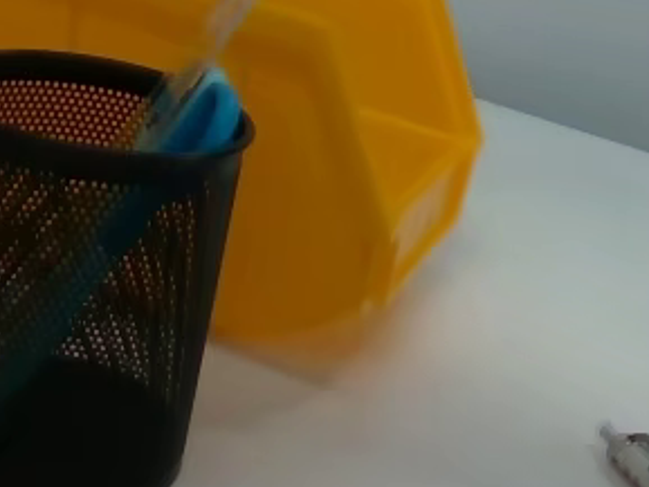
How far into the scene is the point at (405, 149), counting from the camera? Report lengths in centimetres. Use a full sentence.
The range from the camera to the point at (405, 149) is 55.6cm.
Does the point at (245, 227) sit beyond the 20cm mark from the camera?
yes
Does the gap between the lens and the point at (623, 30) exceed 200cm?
no
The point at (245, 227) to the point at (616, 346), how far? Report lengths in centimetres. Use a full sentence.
A string stretched from the point at (245, 227) to the point at (616, 346) would measure 17.5cm.
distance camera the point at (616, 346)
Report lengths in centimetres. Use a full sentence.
Relative to the camera, the point at (616, 346) sits at a depth of 54.9cm.
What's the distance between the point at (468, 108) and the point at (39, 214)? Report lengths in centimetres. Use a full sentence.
The point at (39, 214) lies at a distance from the point at (468, 108) of about 27.4cm.
